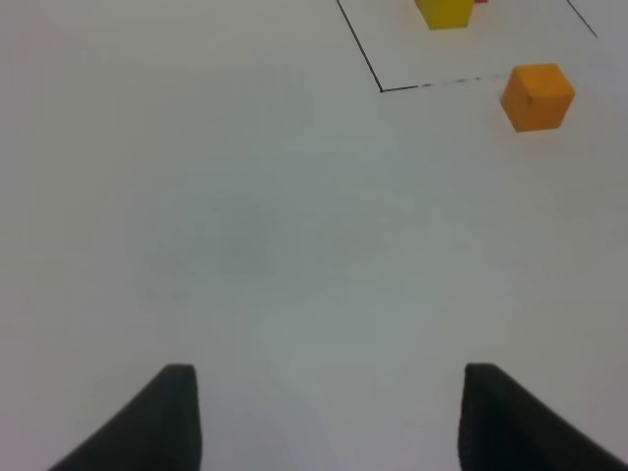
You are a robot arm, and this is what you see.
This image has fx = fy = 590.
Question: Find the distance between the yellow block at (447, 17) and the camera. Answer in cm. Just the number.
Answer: 60.8

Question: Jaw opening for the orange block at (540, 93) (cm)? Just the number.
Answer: 6.1

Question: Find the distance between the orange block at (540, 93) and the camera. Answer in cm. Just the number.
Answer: 50.0

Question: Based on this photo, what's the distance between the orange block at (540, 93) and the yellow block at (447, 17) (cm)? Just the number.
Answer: 15.9

